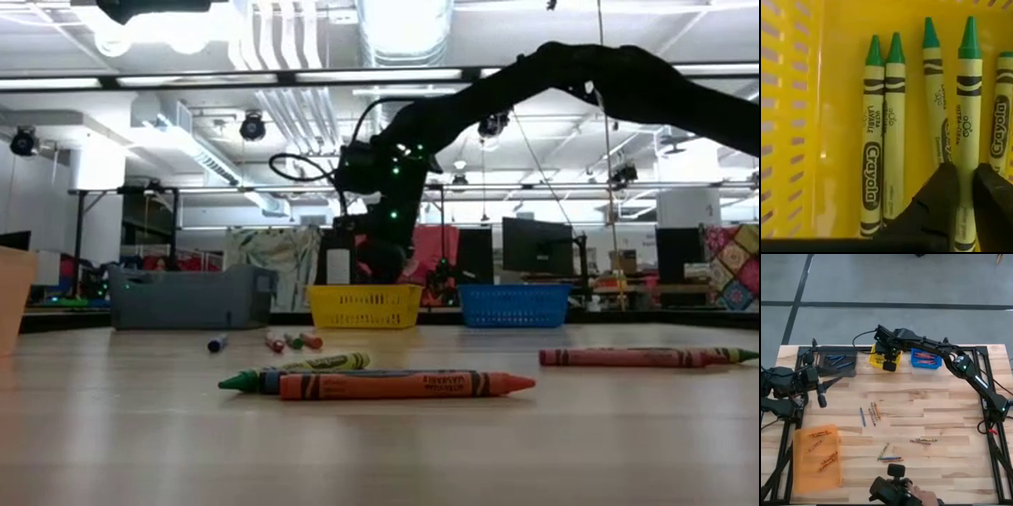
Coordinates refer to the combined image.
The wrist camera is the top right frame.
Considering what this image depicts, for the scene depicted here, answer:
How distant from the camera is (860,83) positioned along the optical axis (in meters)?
0.129

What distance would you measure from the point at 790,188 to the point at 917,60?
0.072 meters

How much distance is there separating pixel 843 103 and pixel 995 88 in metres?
0.068

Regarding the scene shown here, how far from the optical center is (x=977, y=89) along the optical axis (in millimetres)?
91

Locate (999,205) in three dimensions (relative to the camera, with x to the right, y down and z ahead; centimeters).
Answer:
(2.8, 2.0, 7.0)

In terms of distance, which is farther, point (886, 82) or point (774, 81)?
point (886, 82)

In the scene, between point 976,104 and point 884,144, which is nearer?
point 976,104

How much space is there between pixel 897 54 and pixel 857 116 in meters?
0.031

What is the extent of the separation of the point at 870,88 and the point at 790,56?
0.105ft

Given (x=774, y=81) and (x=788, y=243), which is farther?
(x=774, y=81)

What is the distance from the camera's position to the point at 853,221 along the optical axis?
0.133m

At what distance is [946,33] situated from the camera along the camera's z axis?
0.129m

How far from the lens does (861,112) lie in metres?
0.130

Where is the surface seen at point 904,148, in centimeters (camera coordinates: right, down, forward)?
(0.8, 1.0, 12.9)

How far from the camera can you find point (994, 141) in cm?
12.8

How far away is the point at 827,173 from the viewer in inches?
5.15

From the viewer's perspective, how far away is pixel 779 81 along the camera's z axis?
9.8cm
